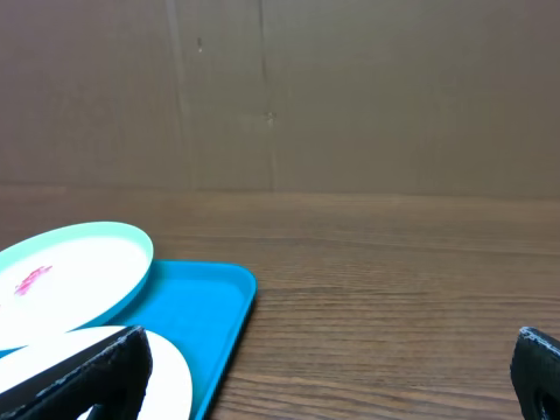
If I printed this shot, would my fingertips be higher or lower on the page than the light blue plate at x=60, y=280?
The fingertips are lower in the shot.

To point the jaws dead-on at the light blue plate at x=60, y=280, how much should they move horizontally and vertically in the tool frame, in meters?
Go 0.291 m to the left and 0.166 m down.

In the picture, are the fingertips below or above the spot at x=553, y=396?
In the picture, the fingertips are above the spot at x=553, y=396.

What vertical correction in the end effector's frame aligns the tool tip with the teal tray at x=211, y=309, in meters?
The TCP, moving up or down in the gripper's own frame to center on the teal tray at x=211, y=309, needs to go 0.175 m down.

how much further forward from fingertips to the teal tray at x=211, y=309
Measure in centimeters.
22.6 cm in the pointing direction.

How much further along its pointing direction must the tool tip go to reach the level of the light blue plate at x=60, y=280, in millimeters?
Approximately 260 mm.

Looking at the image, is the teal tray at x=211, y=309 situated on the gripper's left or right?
For the teal tray at x=211, y=309, it's left.

